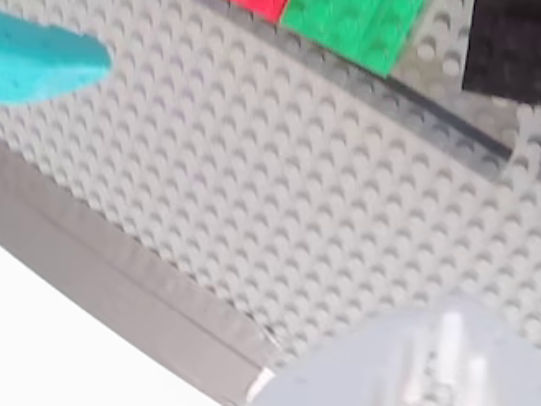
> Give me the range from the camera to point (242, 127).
Approximately 27.6 centimetres
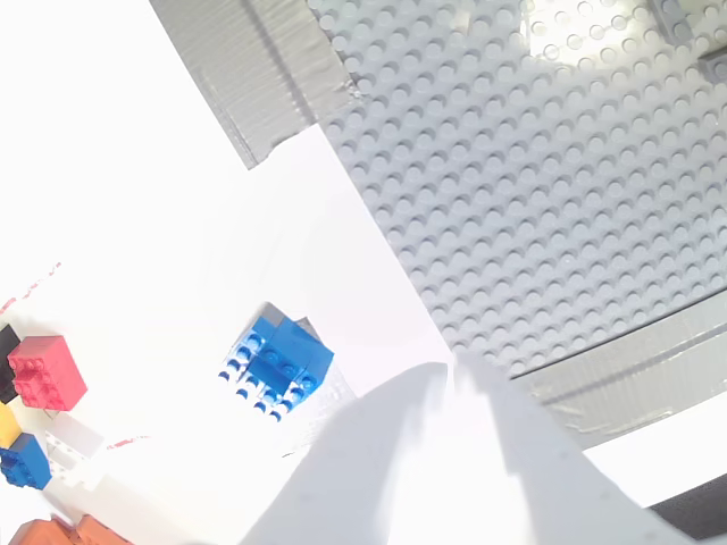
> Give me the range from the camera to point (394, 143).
Approximately 19.8 centimetres
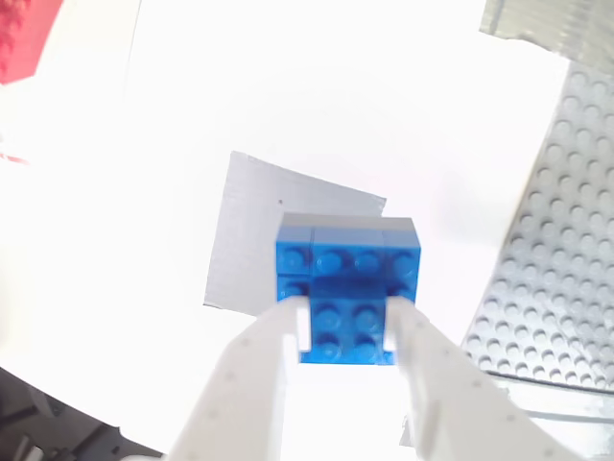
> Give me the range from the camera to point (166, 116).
Approximately 16.3 centimetres
